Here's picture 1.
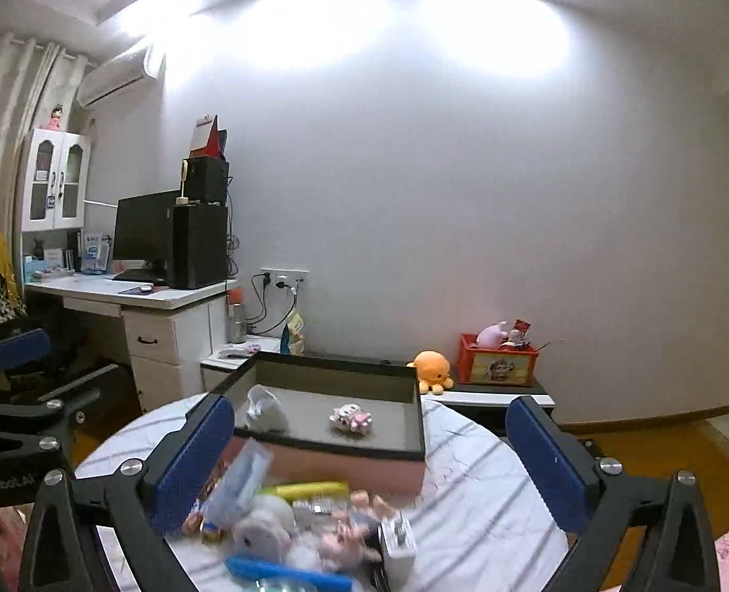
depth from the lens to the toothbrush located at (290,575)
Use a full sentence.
Seen from the camera, the toothbrush located at (290,575) lies at a depth of 0.17 m.
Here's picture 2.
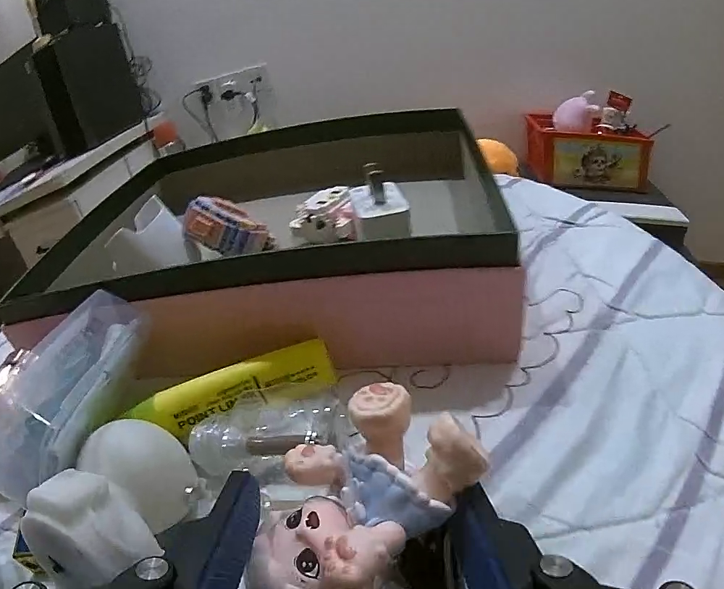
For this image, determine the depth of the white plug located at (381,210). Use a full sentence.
The z-distance from the camera to the white plug located at (381,210) is 0.20 m.
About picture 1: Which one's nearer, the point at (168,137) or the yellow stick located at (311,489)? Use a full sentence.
The nearer to the camera, of the point at (168,137) and the yellow stick located at (311,489), is the yellow stick located at (311,489).
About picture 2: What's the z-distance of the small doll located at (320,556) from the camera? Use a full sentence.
From where the picture was taken, the small doll located at (320,556) is about 0.09 m away.
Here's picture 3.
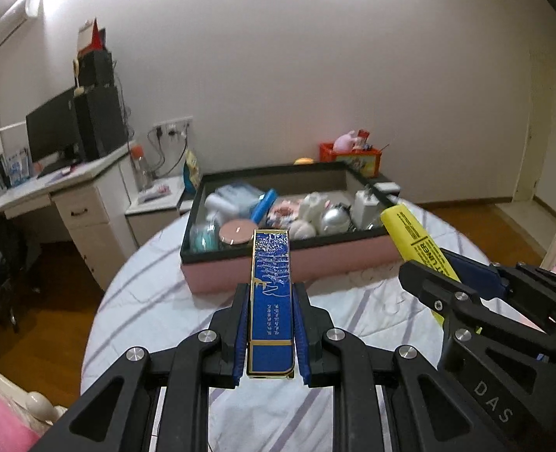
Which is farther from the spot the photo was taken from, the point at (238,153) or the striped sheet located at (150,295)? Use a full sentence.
Between the point at (238,153) and the striped sheet located at (150,295), the more distant from the lens is the point at (238,153).
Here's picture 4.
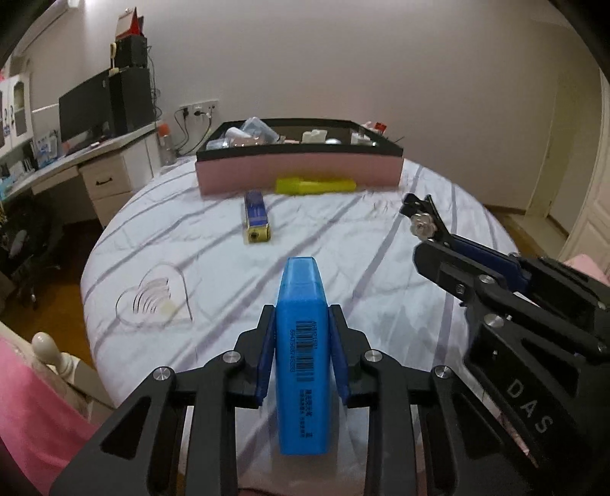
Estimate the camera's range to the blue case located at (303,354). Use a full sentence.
The blue case located at (303,354) sits 0.09 m from the camera.
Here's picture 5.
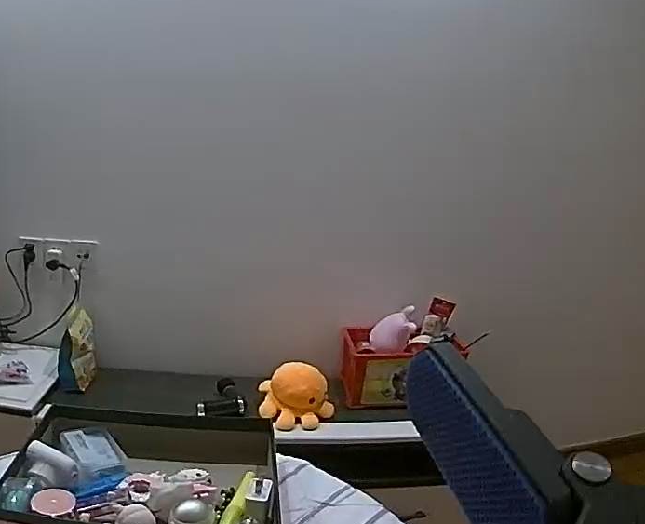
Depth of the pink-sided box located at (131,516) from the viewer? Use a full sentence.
Relative to the camera, the pink-sided box located at (131,516) sits at a depth of 0.49 m.
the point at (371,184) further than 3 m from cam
nope
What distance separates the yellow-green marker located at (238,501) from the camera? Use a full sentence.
From the lens, the yellow-green marker located at (238,501) is about 0.54 m away.
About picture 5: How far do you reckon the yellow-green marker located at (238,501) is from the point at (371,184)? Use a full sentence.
The distance from the yellow-green marker located at (238,501) to the point at (371,184) is 1.17 m.
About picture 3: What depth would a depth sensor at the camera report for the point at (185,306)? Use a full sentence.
Seen from the camera, the point at (185,306) lies at a depth of 0.24 m.
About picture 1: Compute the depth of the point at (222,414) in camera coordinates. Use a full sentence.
The z-distance from the camera to the point at (222,414) is 0.10 m.
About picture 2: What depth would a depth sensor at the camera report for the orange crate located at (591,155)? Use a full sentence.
The picture puts the orange crate located at (591,155) at a depth of 1.01 m.
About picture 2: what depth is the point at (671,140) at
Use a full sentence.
The camera's distance to the point at (671,140) comes out to 1.11 m.
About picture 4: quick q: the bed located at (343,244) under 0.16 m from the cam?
nope
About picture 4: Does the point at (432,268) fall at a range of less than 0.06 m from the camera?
nope
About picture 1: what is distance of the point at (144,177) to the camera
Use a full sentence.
Along the camera's viewing axis, the point at (144,177) is 1.54 m out.
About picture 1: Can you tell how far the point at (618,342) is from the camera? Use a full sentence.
Relative to the camera, the point at (618,342) sits at a depth of 1.34 m.
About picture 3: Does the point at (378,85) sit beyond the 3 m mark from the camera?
nope
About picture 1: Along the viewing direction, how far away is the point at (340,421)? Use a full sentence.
Seen from the camera, the point at (340,421) lies at a depth of 0.41 m.
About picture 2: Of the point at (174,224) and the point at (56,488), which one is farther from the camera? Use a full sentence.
Of the point at (56,488) and the point at (174,224), the camera is farther from the point at (174,224).
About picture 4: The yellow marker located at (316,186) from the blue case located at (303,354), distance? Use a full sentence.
The distance from the yellow marker located at (316,186) to the blue case located at (303,354) is 0.22 m.
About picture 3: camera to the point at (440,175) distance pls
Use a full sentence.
Relative to the camera, the point at (440,175) sits at a depth of 1.61 m.
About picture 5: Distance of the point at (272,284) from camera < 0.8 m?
nope
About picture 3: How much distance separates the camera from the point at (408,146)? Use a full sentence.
The camera sees the point at (408,146) at a depth of 1.45 m.
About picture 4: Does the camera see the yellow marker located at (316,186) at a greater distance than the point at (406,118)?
nope
